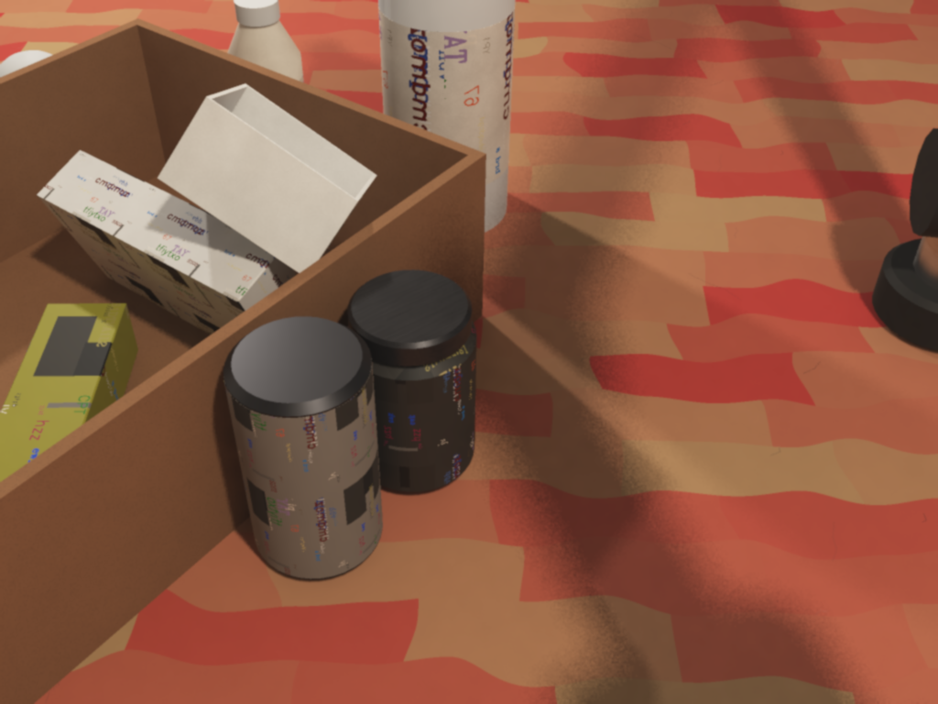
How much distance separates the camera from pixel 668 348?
0.66m

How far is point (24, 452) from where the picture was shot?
53.0 centimetres

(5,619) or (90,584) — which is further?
(90,584)

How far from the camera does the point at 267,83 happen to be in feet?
2.23

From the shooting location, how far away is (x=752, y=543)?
549 millimetres

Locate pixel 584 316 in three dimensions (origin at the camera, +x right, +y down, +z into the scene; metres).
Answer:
(0.075, -0.023, 0.687)

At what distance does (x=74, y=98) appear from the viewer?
714mm

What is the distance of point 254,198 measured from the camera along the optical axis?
547mm

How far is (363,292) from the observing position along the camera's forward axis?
530mm

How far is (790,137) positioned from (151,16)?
61.0cm

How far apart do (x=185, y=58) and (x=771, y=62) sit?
1.749ft

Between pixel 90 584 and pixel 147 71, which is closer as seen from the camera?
pixel 90 584

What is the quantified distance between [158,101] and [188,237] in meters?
0.22

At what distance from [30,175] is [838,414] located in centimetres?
54.3

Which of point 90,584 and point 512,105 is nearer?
point 90,584

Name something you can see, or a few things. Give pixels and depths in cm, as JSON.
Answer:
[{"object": "jar", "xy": [419, 375], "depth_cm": 51.2}, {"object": "bin", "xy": [267, 175], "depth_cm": 54.3}]

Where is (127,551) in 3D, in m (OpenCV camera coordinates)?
(-0.157, 0.092, 0.487)

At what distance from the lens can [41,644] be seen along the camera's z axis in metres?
0.46
